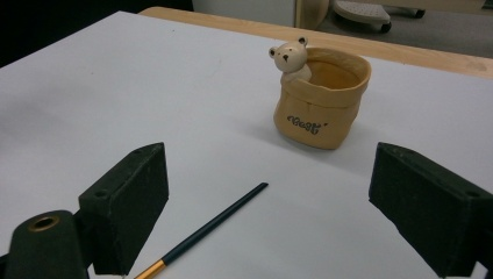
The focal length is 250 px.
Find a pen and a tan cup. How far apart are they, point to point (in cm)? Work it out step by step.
Pen: at (207, 228), depth ≈ 20.9 cm
Tan cup: at (315, 113), depth ≈ 22.5 cm
Gap across the image ≈ 13.5 cm
Depth gap = 22.5 - 20.9 = 1.6 cm
Distance = sqrt(gap across the image^2 + depth gap^2) = sqrt(13.5^2 + 1.6^2) = 13.6 cm
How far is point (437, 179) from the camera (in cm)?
7.1
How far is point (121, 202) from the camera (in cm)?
6.7
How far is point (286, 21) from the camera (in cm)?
146.4
